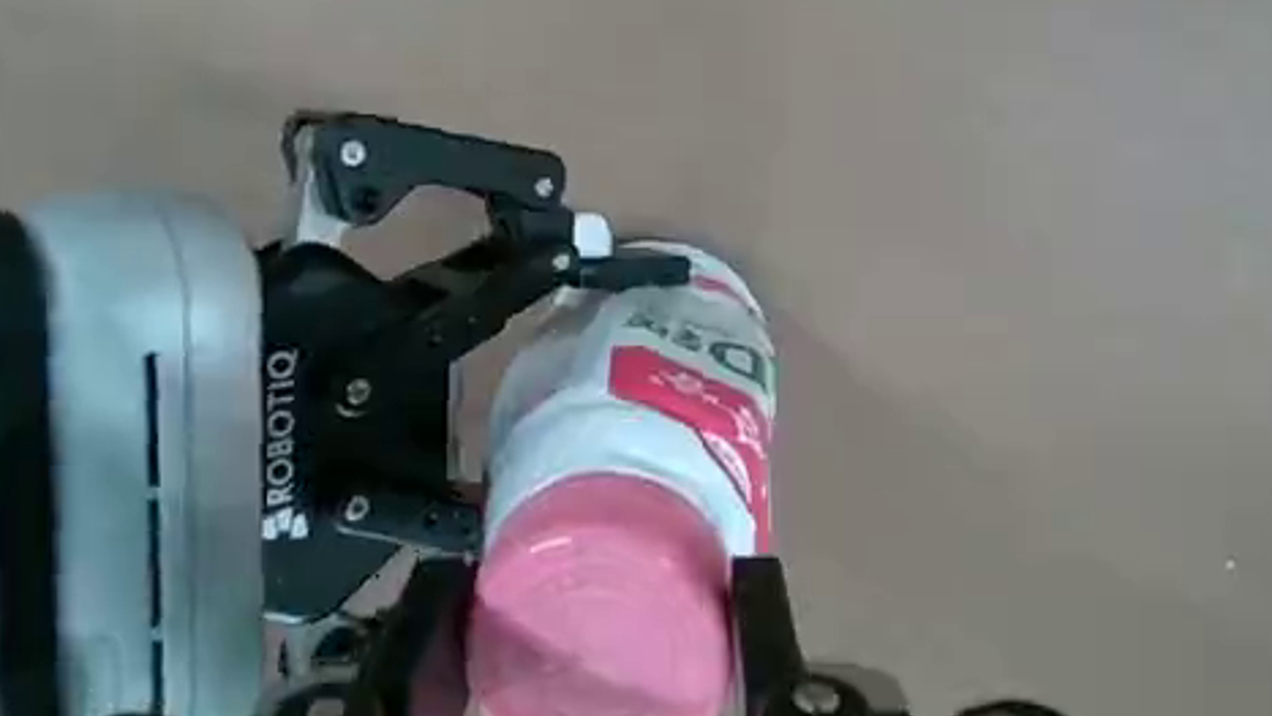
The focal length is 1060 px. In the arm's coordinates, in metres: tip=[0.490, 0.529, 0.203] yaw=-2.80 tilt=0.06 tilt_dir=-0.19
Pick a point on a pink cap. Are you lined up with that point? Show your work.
Pink cap: pixel (600, 630)
Where the gripper would land: (604, 600)
Error right in the picture ≈ 0.001 m
Error up in the picture ≈ 0.000 m
Picture right, in the arm's axes = (cos(yaw), sin(yaw)) = (cos(-2.80), sin(-2.80)) = (-0.942, -0.335)
Picture up, in the arm's axes = (-sin(yaw), cos(yaw)) = (0.335, -0.942)
Move = error right × picture right + error up × picture up = 0.001 × (-0.942, -0.335) + 0.000 × (0.335, -0.942) = (-0.001, 0.000) m
Goal = tip + move = (0.490, 0.529) + (-0.001, 0.000) = (0.489, 0.529) m
Length of the move = √((-0.001)² + 0.000²) = 0.001 m
Lined up (within 0.02 m)? 0.001 < 0.02, so yes
